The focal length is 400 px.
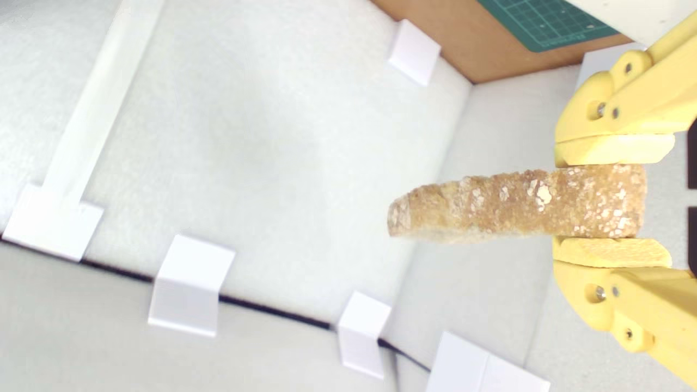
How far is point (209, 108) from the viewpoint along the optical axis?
0.466 m

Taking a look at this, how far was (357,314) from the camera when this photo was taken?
628 millimetres

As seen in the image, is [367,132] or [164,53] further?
[367,132]

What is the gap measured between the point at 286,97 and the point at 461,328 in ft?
1.278

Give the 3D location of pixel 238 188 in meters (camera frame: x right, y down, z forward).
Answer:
(-0.121, -0.018, 0.498)

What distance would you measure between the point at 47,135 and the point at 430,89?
1.594 ft

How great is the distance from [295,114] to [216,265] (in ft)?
0.710

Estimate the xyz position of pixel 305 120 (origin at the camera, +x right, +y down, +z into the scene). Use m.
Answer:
(-0.040, -0.107, 0.521)

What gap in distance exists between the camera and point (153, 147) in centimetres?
44.6

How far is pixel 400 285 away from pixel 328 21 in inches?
16.09

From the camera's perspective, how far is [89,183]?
16.76 inches

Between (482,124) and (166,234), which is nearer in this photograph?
(166,234)

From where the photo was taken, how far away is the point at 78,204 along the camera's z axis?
42.4 centimetres

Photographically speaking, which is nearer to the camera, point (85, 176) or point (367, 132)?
point (85, 176)

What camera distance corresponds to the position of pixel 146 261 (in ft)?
1.535

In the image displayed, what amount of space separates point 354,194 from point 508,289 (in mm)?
238

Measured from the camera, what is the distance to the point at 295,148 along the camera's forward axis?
1.711ft

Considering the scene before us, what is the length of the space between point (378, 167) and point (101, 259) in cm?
36.5

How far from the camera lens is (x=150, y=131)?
0.441m

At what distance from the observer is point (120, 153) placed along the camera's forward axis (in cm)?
43.2

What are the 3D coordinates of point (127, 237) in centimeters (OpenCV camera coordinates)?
(-23.4, 3.9, 45.5)
